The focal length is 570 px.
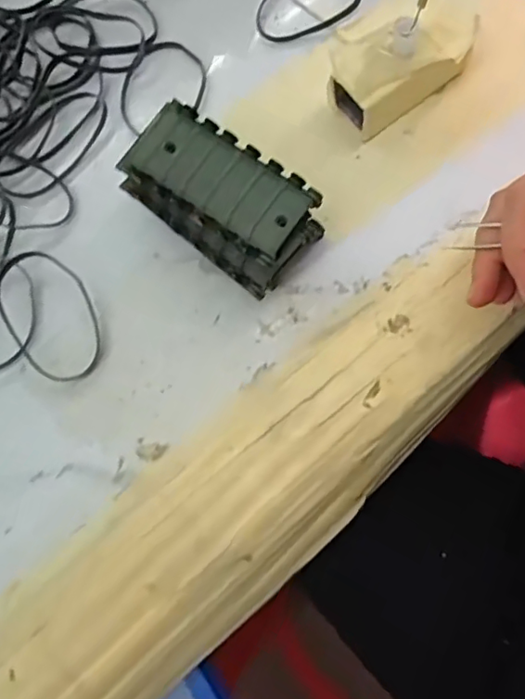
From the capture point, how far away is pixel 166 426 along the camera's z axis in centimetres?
29.2

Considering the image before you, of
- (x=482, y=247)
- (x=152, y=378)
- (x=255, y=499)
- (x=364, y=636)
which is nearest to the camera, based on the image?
(x=482, y=247)

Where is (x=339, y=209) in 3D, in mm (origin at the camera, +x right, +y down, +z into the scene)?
(43, -77, 299)

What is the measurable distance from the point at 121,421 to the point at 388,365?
135 mm

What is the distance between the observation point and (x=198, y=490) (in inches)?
10.88

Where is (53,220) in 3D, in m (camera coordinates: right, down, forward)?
(-0.112, -0.073, 0.321)

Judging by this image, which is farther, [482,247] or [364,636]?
[364,636]

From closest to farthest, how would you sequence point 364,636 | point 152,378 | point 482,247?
point 482,247, point 152,378, point 364,636

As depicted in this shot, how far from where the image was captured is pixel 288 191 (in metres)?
0.251

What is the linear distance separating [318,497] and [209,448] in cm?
5.7

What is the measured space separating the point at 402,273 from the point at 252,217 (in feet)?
0.281

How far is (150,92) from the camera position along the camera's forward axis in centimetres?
33.1

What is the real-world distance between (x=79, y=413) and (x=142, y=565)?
0.079 metres

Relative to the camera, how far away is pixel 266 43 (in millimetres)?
327

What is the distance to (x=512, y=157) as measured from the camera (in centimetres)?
28.3

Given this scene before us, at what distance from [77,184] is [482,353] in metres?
0.242

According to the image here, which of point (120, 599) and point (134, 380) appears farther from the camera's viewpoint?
point (134, 380)

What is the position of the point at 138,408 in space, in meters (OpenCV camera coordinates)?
(-0.058, 0.026, 0.297)

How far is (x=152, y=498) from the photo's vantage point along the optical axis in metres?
0.282

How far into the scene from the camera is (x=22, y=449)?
1.003ft

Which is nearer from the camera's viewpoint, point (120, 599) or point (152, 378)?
point (120, 599)

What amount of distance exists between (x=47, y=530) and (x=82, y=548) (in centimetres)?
2.1

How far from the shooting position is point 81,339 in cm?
30.6
